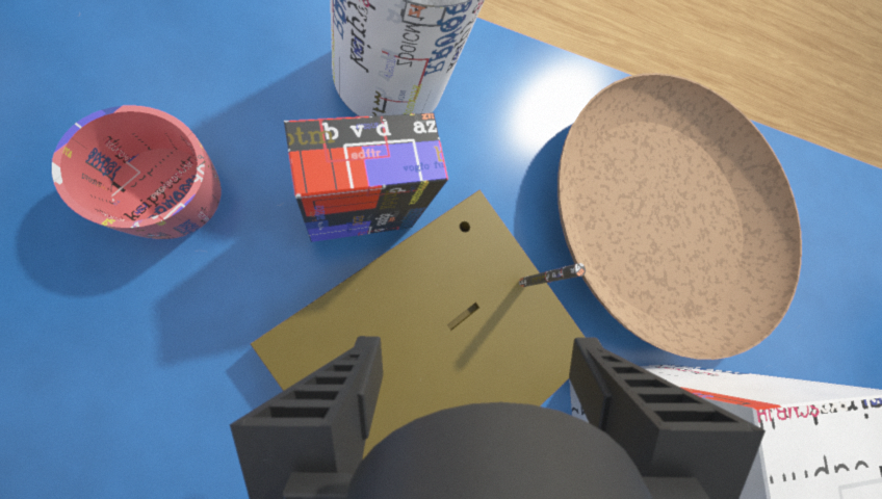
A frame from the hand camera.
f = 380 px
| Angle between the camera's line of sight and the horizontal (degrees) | 72 deg |
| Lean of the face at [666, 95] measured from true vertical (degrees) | 46 deg |
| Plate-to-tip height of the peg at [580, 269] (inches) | 2.3 in |
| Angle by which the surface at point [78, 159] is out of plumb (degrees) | 2 deg |
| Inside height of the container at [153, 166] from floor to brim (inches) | 1.4 in |
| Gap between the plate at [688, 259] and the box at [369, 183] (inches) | 3.6 in |
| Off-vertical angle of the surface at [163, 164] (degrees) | 90 deg |
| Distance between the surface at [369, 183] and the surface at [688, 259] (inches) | 10.3 in |
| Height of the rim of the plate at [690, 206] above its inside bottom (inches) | 1.0 in |
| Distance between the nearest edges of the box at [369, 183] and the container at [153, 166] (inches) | 1.7 in |
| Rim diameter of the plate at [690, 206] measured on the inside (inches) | 8.1 in |
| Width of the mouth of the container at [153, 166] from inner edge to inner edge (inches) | 2.1 in |
